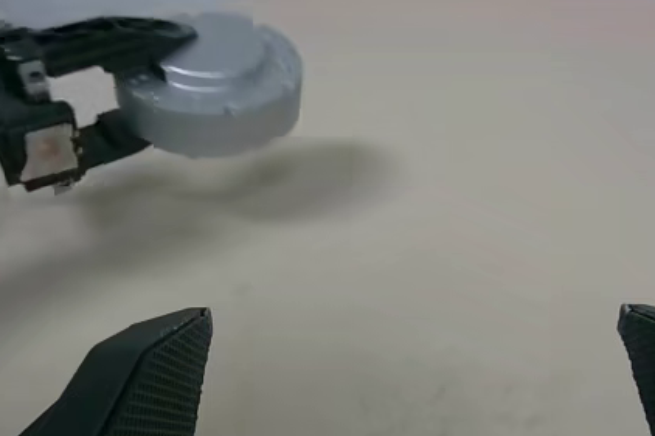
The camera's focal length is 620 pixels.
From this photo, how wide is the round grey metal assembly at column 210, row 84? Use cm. 8.2 cm
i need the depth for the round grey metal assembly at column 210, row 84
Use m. 0.267 m
